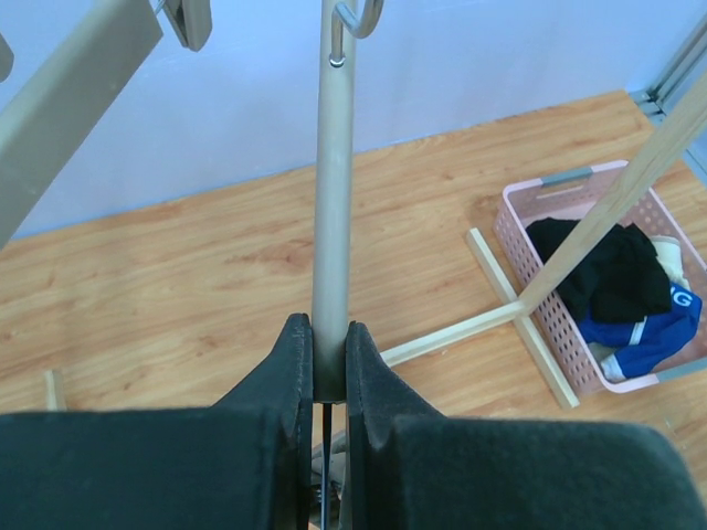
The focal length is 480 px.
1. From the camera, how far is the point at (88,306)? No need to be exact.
63 cm.
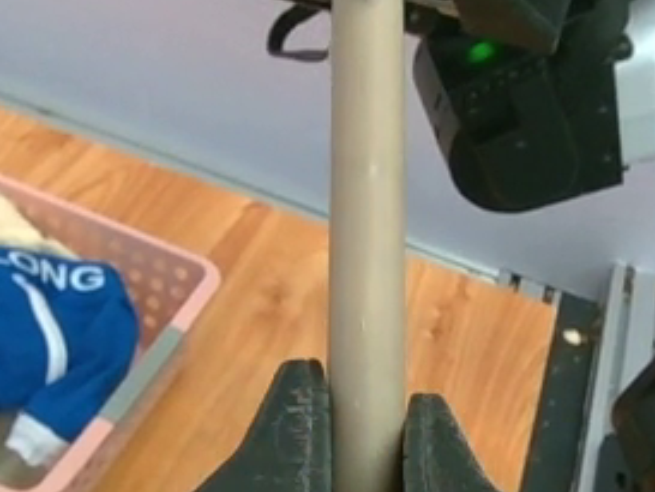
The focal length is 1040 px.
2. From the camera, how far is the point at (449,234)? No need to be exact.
91 cm.
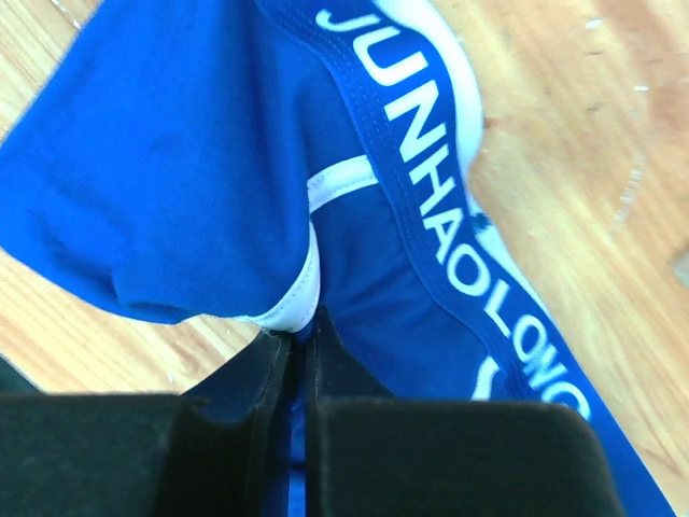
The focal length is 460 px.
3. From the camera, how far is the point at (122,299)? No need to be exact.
14 cm.
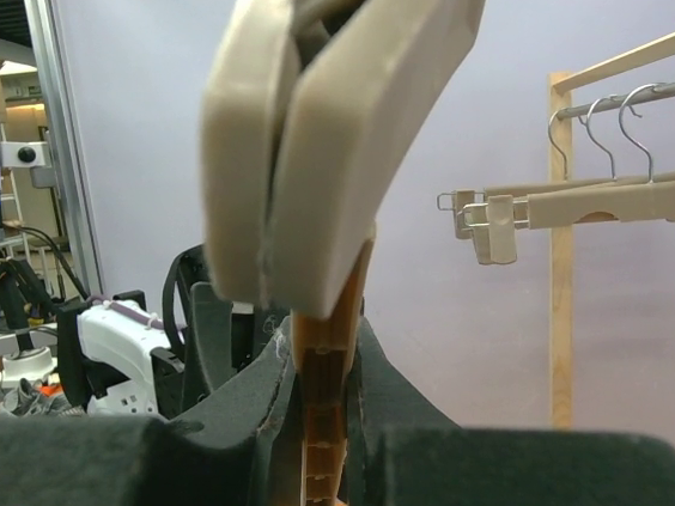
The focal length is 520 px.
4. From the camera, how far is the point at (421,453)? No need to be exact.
3 cm.
